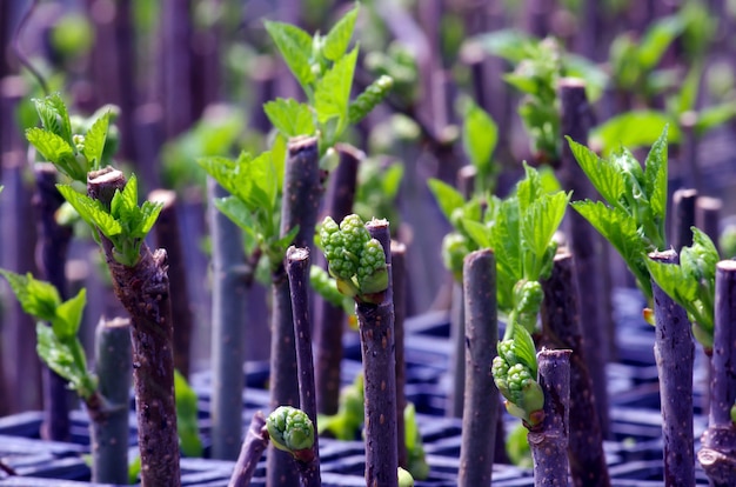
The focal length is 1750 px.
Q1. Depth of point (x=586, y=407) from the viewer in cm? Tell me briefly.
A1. 60.1 cm.

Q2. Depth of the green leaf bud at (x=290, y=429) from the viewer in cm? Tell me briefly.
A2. 51.2 cm.

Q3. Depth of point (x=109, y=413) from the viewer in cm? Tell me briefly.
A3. 63.3 cm.

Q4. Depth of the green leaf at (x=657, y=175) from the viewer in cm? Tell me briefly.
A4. 53.0 cm.

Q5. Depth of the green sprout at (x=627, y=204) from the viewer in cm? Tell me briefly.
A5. 53.7 cm.

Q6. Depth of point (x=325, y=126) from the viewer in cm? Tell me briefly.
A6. 61.4 cm.

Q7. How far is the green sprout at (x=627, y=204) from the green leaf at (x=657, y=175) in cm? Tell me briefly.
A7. ~1.4 cm

